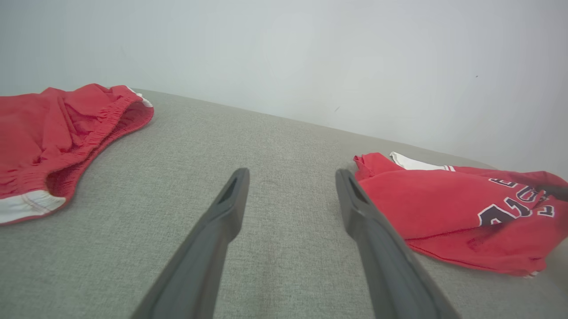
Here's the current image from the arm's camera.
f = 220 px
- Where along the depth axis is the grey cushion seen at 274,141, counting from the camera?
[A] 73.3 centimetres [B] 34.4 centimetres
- B
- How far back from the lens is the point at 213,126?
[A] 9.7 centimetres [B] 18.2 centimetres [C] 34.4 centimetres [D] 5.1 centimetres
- C
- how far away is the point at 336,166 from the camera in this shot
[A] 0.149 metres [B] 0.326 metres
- B
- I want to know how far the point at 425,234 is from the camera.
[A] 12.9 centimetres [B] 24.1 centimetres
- B
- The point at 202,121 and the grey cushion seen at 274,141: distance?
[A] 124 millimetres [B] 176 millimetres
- A
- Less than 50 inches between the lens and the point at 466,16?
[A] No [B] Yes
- B
